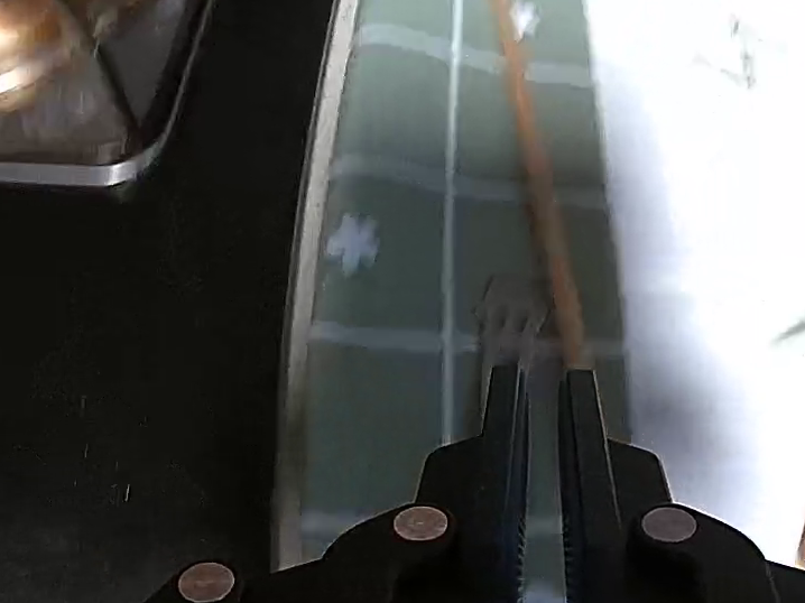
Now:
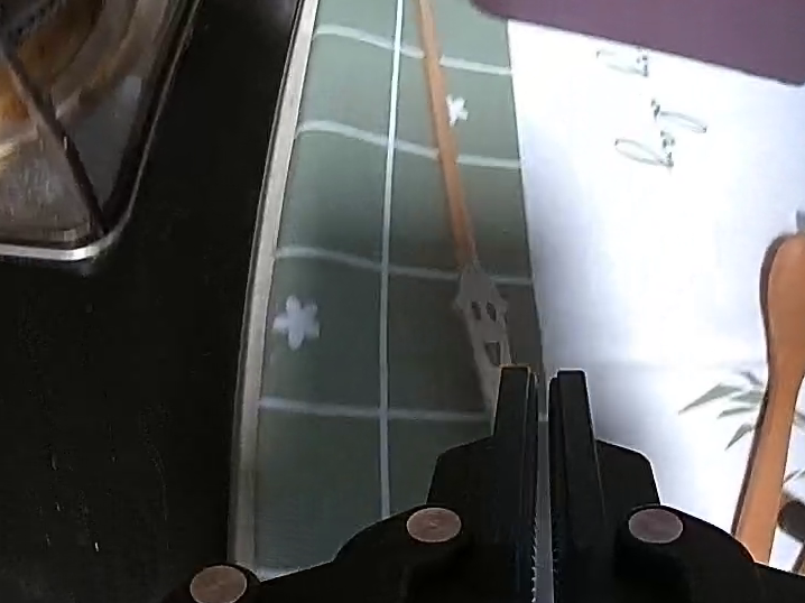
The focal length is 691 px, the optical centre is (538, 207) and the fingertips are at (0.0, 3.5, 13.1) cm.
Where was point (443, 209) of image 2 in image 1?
[512, 128]
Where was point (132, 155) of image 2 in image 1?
[174, 67]
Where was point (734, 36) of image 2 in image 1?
out of view
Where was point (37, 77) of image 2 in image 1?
out of view
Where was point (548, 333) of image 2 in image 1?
[624, 260]
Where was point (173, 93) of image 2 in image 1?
[218, 5]
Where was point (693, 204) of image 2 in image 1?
[776, 125]
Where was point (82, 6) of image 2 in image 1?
out of view
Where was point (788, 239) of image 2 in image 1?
out of view
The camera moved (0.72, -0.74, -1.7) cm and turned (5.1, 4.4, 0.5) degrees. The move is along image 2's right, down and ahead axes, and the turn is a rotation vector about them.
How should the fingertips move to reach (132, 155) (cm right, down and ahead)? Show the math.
In image 1: (174, 67)
Lens distortion: too large to triangulate
Depth by eye: about 19.8 cm
Right of the camera: about -13.3 cm
Down from the camera: about -1.7 cm
From the fingertips = (right, down, depth) - fingertips = (-13.3, -1.7, 19.8) - (0.0, 3.5, 13.1) = (-13.3, -5.2, 6.7) cm
Would closing now pinch that exact spot? no
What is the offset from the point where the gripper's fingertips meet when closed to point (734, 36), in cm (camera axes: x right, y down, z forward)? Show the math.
In image 1: out of view, so can't triangulate
Depth by eye: about 30.3 cm
Right of the camera: about 9.1 cm
Down from the camera: about -7.9 cm
From the fingertips = (right, down, depth) - fingertips = (9.1, -7.9, 30.3) - (0.0, 3.5, 13.1) = (9.1, -11.4, 17.2) cm
Would closing now pinch that exact spot? no
